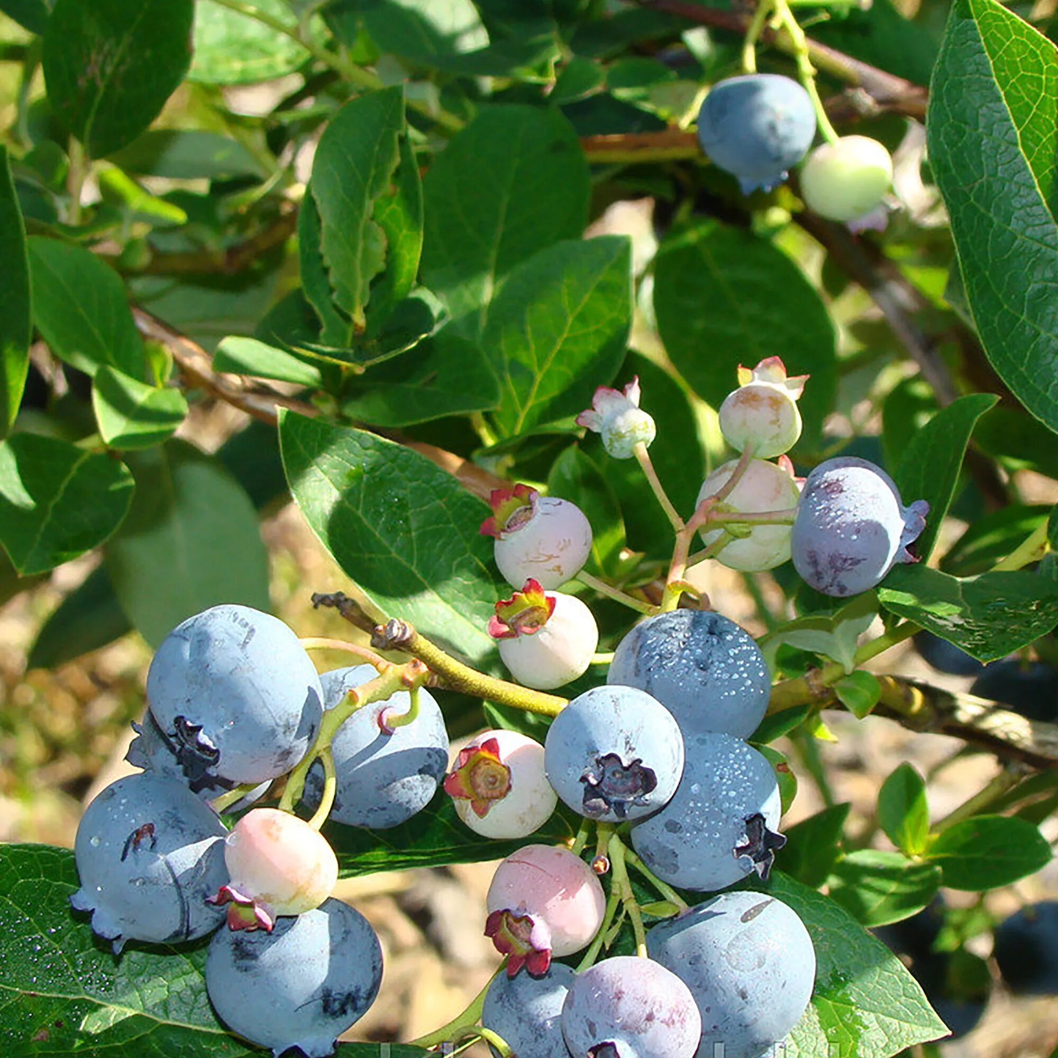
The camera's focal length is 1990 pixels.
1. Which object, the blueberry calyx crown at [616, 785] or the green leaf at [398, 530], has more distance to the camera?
the green leaf
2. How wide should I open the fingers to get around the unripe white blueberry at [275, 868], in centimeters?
~1.0cm
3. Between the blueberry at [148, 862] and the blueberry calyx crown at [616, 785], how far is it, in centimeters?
~4.2cm
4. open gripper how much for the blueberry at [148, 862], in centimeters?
~1.5cm
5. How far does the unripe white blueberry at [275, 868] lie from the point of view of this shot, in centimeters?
~16.9cm
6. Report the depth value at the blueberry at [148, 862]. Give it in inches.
~6.8in
